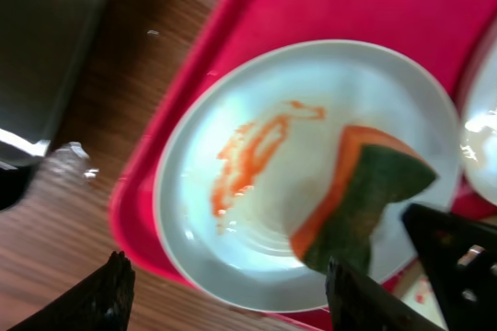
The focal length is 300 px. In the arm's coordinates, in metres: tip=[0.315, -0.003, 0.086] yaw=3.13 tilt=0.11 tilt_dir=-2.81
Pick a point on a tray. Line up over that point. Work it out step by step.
Tray: pixel (428, 28)
Where the gripper would land: (211, 161)
Error right in the image: about 0.119 m
Error up in the image: about 0.074 m
Image right, in the arm's axes = (cos(yaw), sin(yaw)) = (cos(3.13), sin(3.13)) = (-1.000, 0.012)
Image up, in the arm's axes = (-sin(yaw), cos(yaw)) = (-0.012, -1.000)
Move = error right * image right + error up * image up = 0.119 * (-1.000, 0.012) + 0.074 * (-0.012, -1.000) = (-0.120, -0.073) m
New position = tip + move = (0.315, -0.003) + (-0.120, -0.073) = (0.195, -0.076) m
Distance to move = sqrt((-0.120)^2 + (-0.073)^2) = 0.140 m
Lined up before moving (within 0.02 m)? 0.140 >= 0.02, so no
